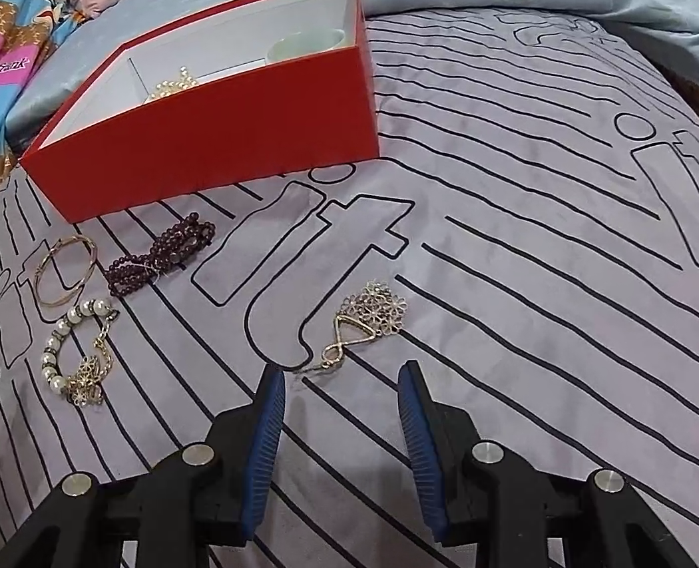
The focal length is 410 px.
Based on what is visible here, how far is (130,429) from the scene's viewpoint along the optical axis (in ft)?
0.515

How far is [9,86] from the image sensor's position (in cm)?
44.0

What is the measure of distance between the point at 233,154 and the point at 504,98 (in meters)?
0.164

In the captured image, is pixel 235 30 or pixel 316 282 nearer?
pixel 316 282

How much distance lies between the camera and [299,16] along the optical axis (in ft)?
0.979

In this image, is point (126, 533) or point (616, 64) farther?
point (616, 64)

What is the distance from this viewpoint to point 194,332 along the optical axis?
0.177m

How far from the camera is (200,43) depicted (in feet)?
1.028

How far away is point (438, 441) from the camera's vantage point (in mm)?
84

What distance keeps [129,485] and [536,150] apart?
218 mm

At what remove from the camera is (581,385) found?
12.8 cm

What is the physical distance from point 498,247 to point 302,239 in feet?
0.293

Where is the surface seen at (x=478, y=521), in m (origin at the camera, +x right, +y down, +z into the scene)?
(0.024, 0.043, 0.064)

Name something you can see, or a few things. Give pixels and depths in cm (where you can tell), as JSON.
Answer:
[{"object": "gold flower-pendant necklace", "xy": [365, 324]}, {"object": "red box", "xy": [232, 134], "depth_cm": 19.9}]

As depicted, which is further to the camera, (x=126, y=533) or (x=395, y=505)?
(x=395, y=505)

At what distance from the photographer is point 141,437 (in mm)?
154

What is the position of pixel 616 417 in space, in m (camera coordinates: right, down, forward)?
(0.094, 0.047, 0.117)

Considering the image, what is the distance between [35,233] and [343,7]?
1.042ft
